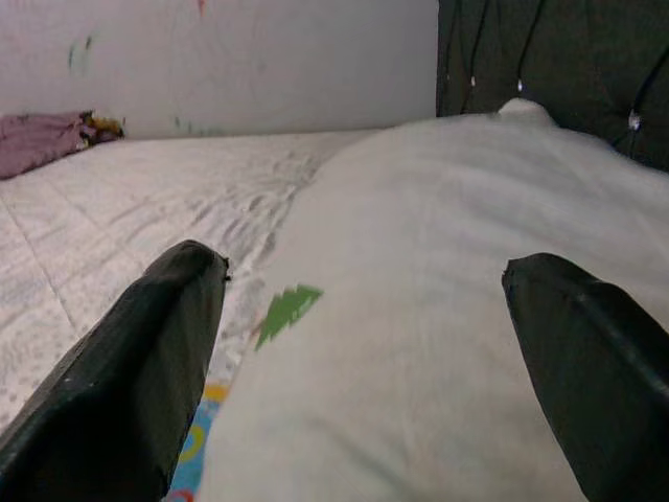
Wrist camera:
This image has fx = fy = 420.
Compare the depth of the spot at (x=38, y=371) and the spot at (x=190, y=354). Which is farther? Comparing the spot at (x=190, y=354) and the spot at (x=38, y=371), the more distant object is the spot at (x=38, y=371).
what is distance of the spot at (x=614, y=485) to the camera The spot at (x=614, y=485) appears at a camera distance of 2.7 inches.
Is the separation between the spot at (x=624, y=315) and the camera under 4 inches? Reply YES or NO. YES
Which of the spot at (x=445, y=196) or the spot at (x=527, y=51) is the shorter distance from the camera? Of the spot at (x=445, y=196) and the spot at (x=527, y=51), the one in front from the camera's view is the spot at (x=445, y=196).
